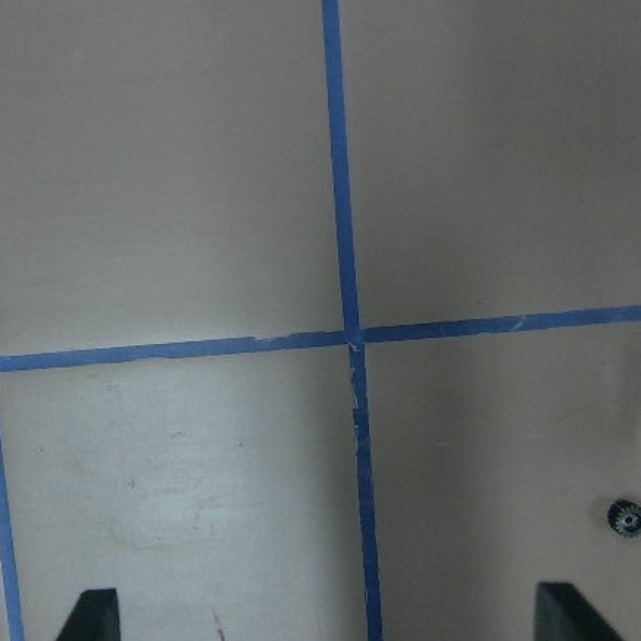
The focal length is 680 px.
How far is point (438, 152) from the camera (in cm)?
42.2
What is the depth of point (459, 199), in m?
0.425
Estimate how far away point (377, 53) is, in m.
0.417
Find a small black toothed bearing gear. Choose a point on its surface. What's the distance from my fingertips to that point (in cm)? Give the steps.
Where the fingertips would meet: at (322, 600), depth ≈ 16.0 cm
Small black toothed bearing gear: at (627, 518), depth ≈ 44.1 cm
Ahead = object depth - fingertip depth = 44.1 - 16.0 = 28.1 cm
Right of the fingertips ≈ 21.8 cm
Down from the fingertips ≈ 4.8 cm
Distance = √(ahead² + right² + down²) = √(28.1² + 21.8² + 4.8²) = 35.9 cm
